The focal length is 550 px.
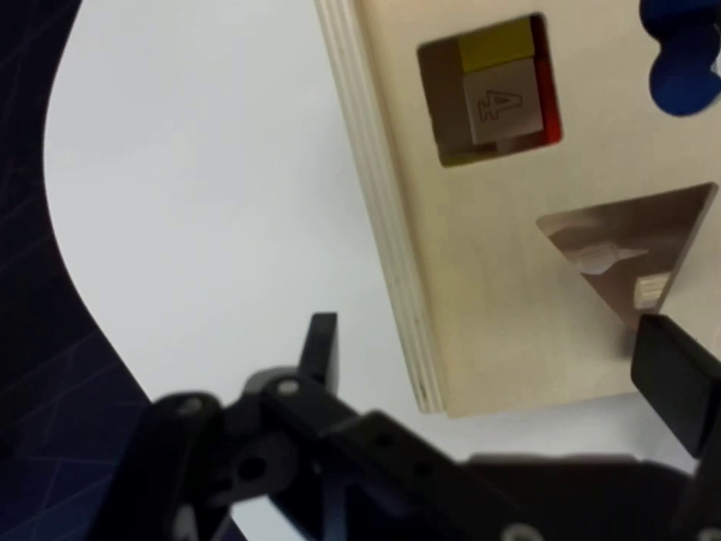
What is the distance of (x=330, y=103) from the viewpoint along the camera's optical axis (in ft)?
0.874

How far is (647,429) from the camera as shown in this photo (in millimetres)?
283

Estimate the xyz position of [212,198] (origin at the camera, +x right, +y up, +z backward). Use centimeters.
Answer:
(-7.7, 3.7, -29.0)

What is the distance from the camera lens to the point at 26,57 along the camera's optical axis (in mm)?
1103

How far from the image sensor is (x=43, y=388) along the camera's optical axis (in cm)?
129.8

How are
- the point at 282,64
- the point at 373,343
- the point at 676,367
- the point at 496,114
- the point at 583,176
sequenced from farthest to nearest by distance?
the point at 373,343, the point at 282,64, the point at 496,114, the point at 583,176, the point at 676,367

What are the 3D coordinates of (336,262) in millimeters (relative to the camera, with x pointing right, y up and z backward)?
(-13, 4, -287)

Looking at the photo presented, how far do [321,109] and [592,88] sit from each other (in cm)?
14.3

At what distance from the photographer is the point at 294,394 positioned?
0.371 ft

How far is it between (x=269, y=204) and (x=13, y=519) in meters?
1.544

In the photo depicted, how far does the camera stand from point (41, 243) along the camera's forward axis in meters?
1.207

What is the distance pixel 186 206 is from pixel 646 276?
22.3cm

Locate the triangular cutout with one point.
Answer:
(643, 234)

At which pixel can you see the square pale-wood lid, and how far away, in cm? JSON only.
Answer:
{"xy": [601, 150], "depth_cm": 15.9}

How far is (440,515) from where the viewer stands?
73 mm

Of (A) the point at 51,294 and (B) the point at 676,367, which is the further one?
(A) the point at 51,294

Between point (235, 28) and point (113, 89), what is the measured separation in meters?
0.072

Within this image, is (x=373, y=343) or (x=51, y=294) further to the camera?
(x=51, y=294)

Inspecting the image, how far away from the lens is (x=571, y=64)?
0.155 m
